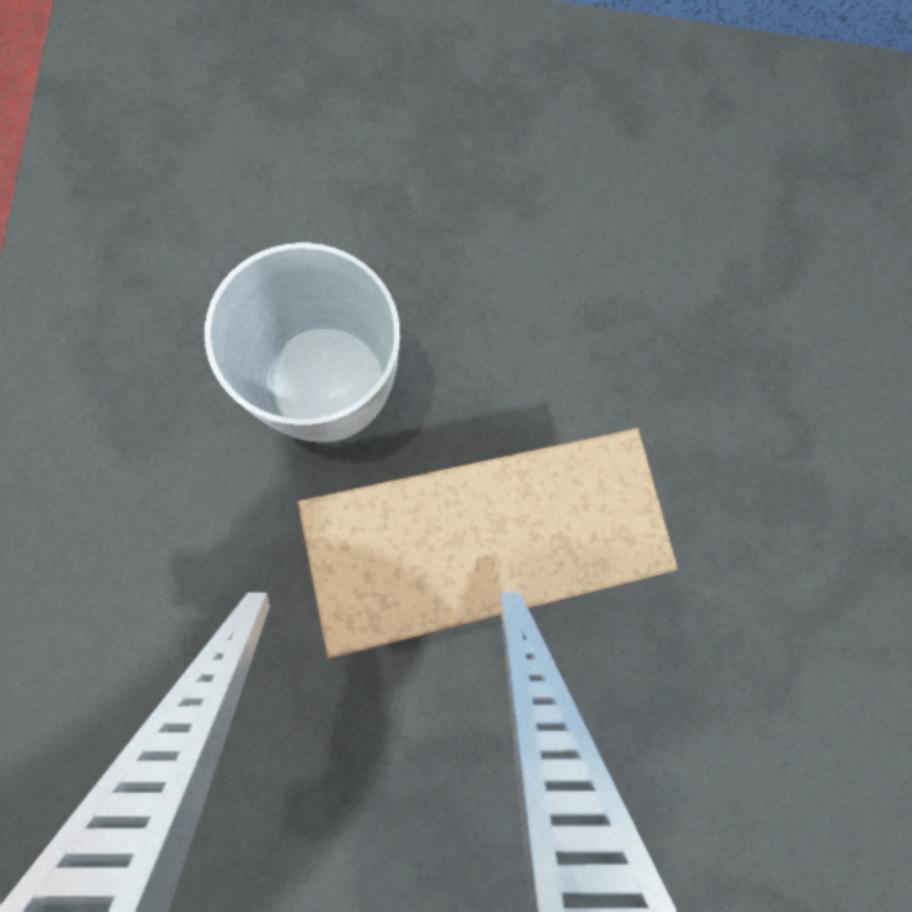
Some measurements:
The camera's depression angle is 79°.
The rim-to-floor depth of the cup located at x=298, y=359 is 5.3 cm.
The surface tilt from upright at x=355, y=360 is 90°.
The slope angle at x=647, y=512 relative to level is 0°.
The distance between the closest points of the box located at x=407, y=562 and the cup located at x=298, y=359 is 2.4 cm.
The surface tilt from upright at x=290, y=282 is 3°.
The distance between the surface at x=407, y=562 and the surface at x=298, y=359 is 11.3 cm.
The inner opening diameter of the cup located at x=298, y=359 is 5.5 cm.
